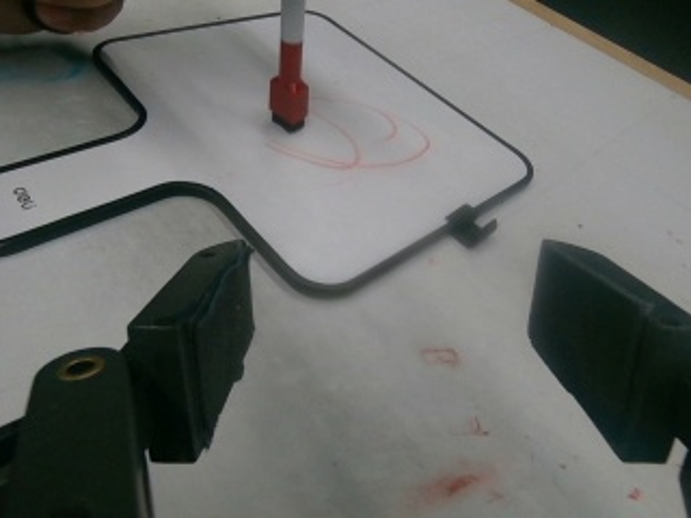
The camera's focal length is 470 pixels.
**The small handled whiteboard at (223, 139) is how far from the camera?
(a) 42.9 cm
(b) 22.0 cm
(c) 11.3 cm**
b

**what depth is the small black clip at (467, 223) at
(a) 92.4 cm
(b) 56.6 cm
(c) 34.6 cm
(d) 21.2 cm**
d

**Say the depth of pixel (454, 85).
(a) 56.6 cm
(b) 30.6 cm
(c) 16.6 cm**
b

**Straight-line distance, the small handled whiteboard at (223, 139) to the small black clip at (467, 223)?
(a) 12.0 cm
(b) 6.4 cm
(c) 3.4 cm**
a

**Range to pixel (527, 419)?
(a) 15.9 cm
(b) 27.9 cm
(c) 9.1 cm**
a

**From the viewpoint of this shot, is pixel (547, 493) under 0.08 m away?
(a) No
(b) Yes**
a

